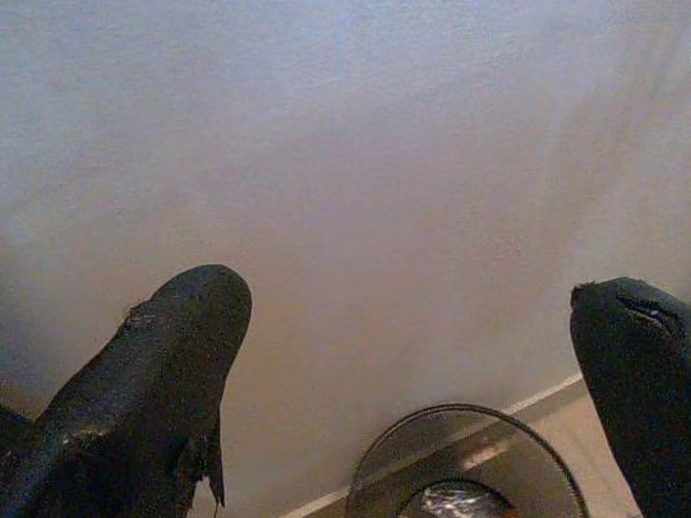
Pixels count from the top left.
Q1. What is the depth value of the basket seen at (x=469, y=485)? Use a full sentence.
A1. In this image, the depth of the basket seen at (x=469, y=485) is roughly 78cm.

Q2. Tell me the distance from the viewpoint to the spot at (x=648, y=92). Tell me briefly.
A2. The scene depth at the spot at (x=648, y=92) is 39cm.

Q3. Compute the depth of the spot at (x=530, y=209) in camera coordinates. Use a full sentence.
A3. The camera's distance to the spot at (x=530, y=209) comes out to 45cm.

